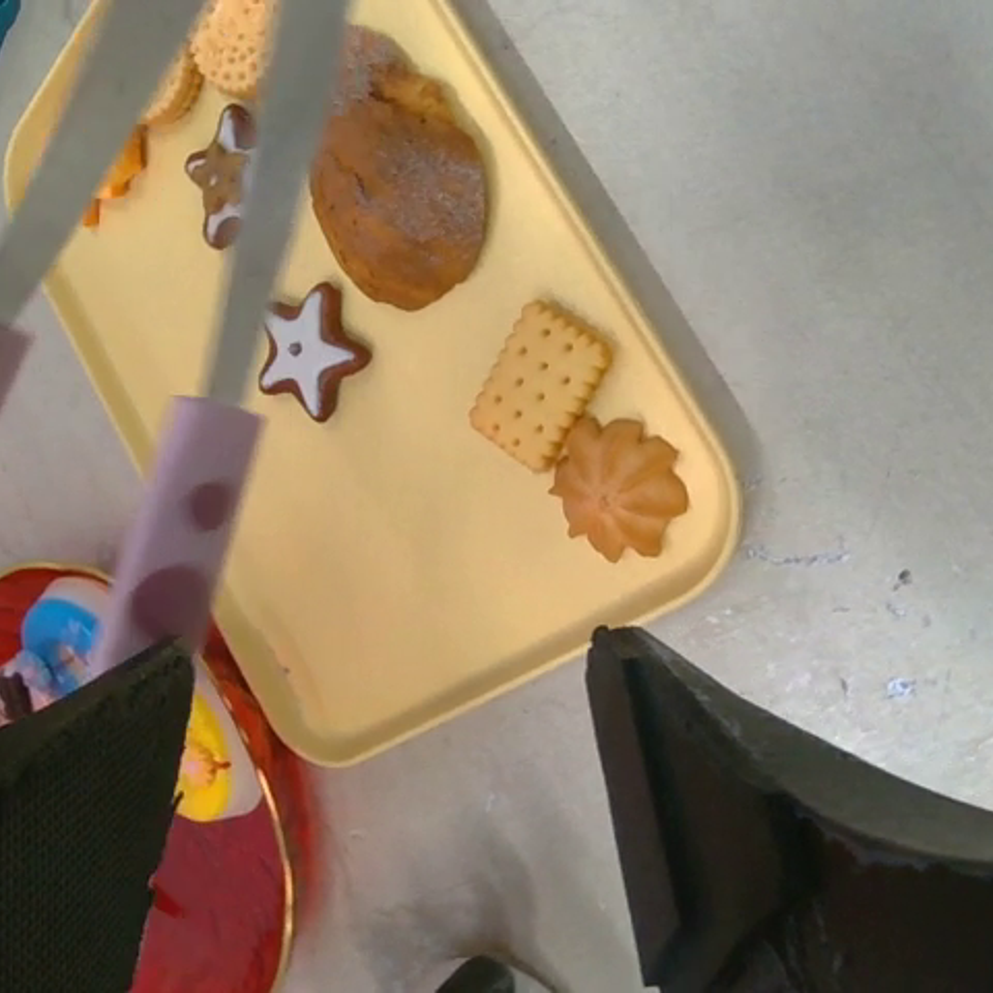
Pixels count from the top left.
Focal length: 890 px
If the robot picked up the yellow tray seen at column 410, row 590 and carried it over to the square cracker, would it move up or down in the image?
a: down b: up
b
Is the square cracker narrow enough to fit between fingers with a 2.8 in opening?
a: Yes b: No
a
